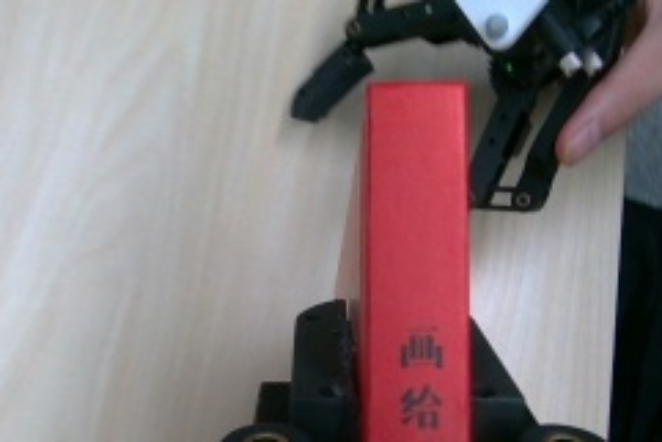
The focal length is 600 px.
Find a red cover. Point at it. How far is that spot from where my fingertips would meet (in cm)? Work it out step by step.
Where the fingertips would meet: pixel (377, 349), depth ≈ 11.4 cm
Red cover: pixel (413, 177), depth ≈ 7.7 cm
Ahead = object depth − fingertip depth = 7.7 − 11.4 = -3.7 cm
Right of the fingertips ≈ 0.2 cm
Down from the fingertips ≈ -2.5 cm
Distance = √(ahead² + right² + down²) = √((-3.7)² + 0.2² + (-2.5)²) = 4.5 cm
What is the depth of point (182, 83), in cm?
29.4
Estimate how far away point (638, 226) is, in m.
0.390
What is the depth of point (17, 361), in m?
0.256
